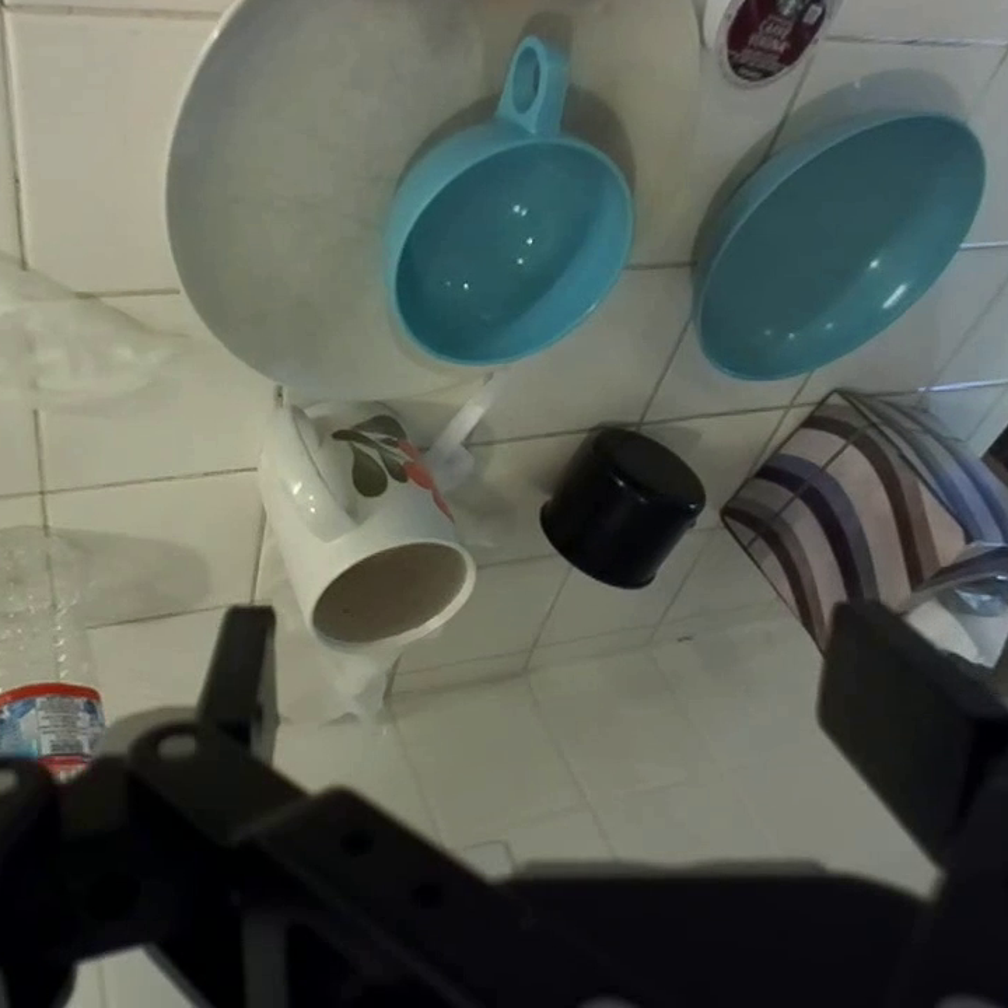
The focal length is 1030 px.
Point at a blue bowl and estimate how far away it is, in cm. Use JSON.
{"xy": [842, 244], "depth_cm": 50.9}
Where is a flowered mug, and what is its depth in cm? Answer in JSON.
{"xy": [373, 546], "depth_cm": 43.6}
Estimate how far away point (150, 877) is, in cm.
11.5
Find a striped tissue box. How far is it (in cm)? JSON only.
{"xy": [856, 520], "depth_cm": 61.1}
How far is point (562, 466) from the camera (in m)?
0.60
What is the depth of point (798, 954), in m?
0.09
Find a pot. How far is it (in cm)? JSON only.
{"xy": [625, 507], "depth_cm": 54.5}
